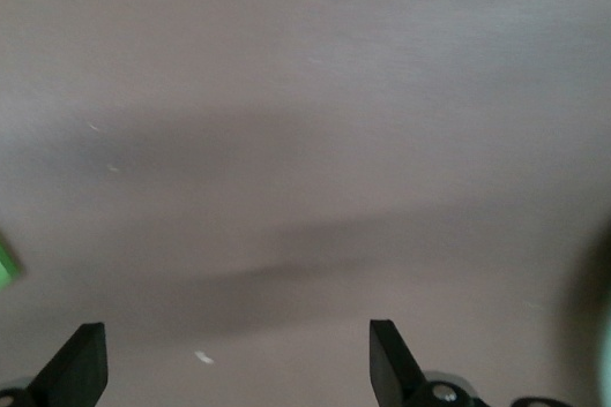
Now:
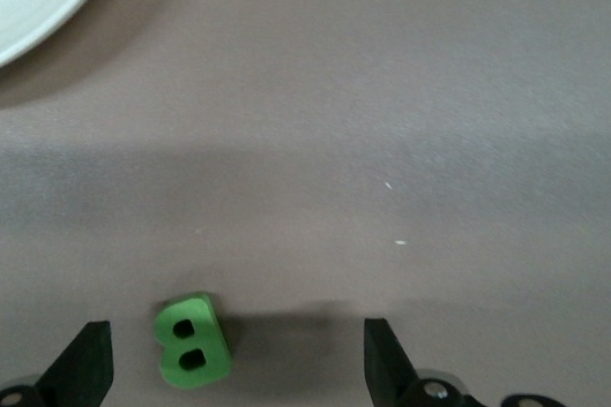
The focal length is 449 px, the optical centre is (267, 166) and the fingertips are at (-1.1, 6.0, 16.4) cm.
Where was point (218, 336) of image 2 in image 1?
out of view
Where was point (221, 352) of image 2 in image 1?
[1, 268]
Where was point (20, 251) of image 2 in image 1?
out of view
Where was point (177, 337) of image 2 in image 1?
out of view
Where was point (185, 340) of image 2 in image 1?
out of view
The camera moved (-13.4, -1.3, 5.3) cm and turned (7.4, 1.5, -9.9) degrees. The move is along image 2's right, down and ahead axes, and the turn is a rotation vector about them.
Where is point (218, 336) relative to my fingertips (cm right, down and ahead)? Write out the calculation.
Match in image 1: out of view, so can't triangulate
Depth by eye: about 16.1 cm
Right of the camera = (x - centre x) * depth / focal length = (218 - 267) * 16.1 / 449 = -1.8 cm
Down from the camera = (y - centre y) * depth / focal length = (336 - 166) * 16.1 / 449 = 6.1 cm
Offset = (right, down, depth) - fingertips = (-1.8, 6.1, 16.1) - (-1.1, 6.0, 16.4) = (-0.7, 0.1, -0.3) cm
Is that point where the fingertips would close? yes
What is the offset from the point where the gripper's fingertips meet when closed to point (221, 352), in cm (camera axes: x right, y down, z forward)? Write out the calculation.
Match in image 1: (1, 268)
Lens distortion: small
Corrected for the turn = (1, 268) rotated by (-7.4, -1.5, 9.9) degrees = (-44, 282)
Parallax in x = -44 - 221 = -265 px
Pixels from centre = -44 - 267 = -311 px
Depth = (focal length * move right - pixels from centre * move ahead) / parallax = (449 * (-13.4) - (-311) * 5.3) / (-265) = (-6016.6 - (-1648.3)) / (-265) = -4368.3 / (-265) = 16.5 cm
Right of the camera = (x - centre x) * depth / focal length = (221 - 267) * 16.5 / 449 = -1.7 cm
Down from the camera = (y - centre y) * depth / focal length = (352 - 166) * 16.5 / 449 = 6.8 cm
Offset = (right, down, depth) - fingertips = (-1.7, 6.8, 16.5) - (-1.1, 6.0, 16.4) = (-0.6, 0.8, 0.1) cm
Is that point where the fingertips would close? yes
